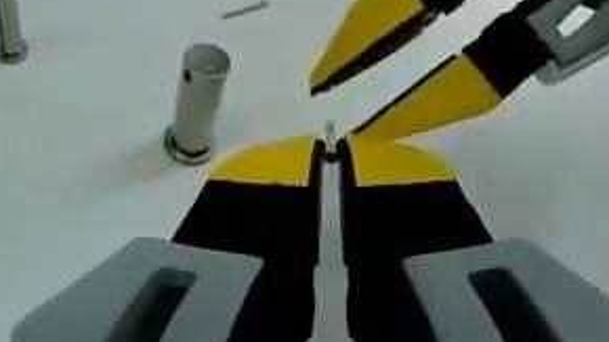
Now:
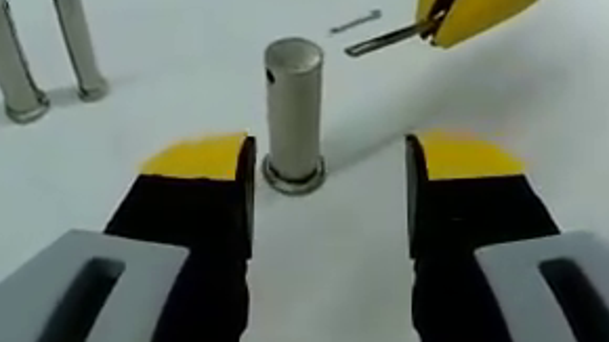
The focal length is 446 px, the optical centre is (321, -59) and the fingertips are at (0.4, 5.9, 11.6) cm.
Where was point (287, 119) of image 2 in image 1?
[194, 109]
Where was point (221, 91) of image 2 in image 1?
[128, 64]
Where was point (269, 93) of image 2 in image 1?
[182, 87]
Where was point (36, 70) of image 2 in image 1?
out of view
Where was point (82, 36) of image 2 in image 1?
[11, 7]
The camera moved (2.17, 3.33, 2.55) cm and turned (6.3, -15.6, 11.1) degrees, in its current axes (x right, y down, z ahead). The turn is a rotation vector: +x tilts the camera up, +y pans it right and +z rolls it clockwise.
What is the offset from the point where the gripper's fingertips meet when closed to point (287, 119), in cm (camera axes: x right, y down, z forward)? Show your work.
Same point in image 1: (194, 109)
Lens distortion: too large to triangulate
Depth by eye ≈ 14.4 cm
Right of the camera ≈ -1.2 cm
Down from the camera ≈ 6.1 cm
Offset = (right, down, depth) - fingertips = (-1.2, 6.1, 14.4) - (0.4, 5.9, 11.6) = (-1.6, 0.2, 2.8) cm
Is that point where the fingertips would close? no
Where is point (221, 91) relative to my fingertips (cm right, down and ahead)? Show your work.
Same point in image 1: (128, 64)
Lens distortion: too large to triangulate
Depth by eye ≈ 21.0 cm
Right of the camera ≈ -5.0 cm
Down from the camera ≈ 7.5 cm
Offset = (right, down, depth) - fingertips = (-5.0, 7.5, 21.0) - (0.4, 5.9, 11.6) = (-5.4, 1.6, 9.4) cm
Is that point where the fingertips would close? no
